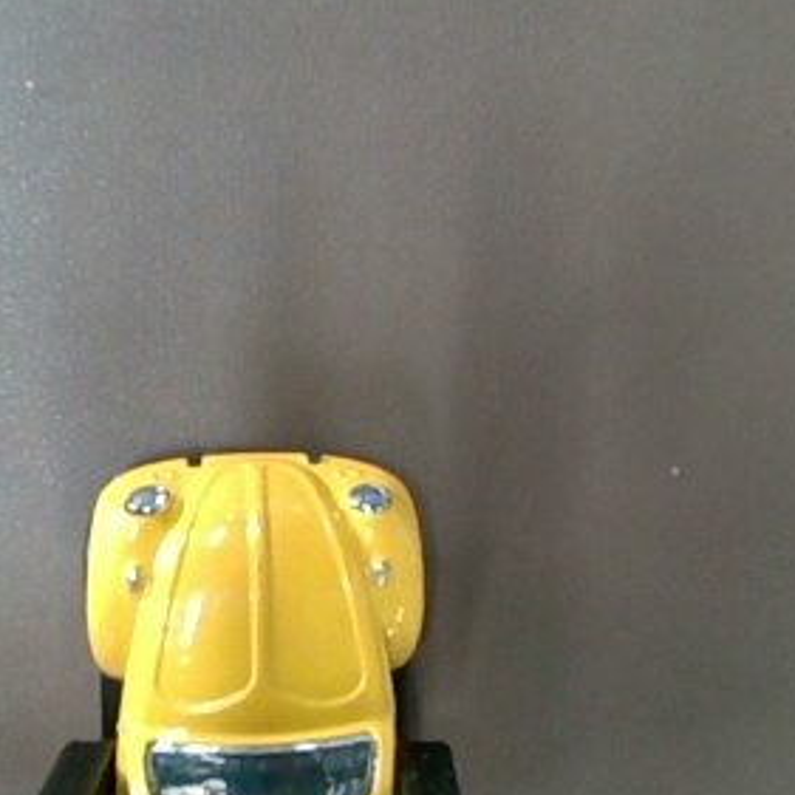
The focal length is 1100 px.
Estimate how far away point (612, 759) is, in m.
0.173
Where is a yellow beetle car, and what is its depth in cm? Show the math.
Pixel: (253, 578)
Edges: (117, 752), (394, 752)
Size in the image = 394 - 117 = 277 px
Real size ≈ 3.5 cm
Depth = focal length * real size / size in the image = 1100 * 3.5 / 277 = 13.9 cm
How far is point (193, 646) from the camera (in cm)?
13.6
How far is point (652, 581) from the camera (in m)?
0.171
